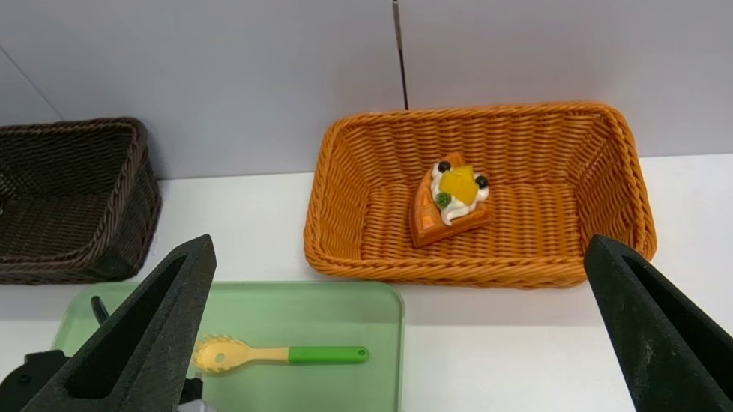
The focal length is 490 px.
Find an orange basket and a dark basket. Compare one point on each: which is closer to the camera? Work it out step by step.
Orange basket: pixel (623, 134), depth ≈ 44.9 cm
Dark basket: pixel (120, 141), depth ≈ 56.7 cm
Comparison: 44.9 < 56.7
Answer: orange basket
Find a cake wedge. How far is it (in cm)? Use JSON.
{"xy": [451, 201], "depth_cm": 46.8}
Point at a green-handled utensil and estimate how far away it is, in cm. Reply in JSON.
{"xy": [280, 353], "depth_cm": 46.9}
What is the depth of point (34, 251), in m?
0.601
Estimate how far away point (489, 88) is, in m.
0.480
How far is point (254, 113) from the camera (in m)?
0.536
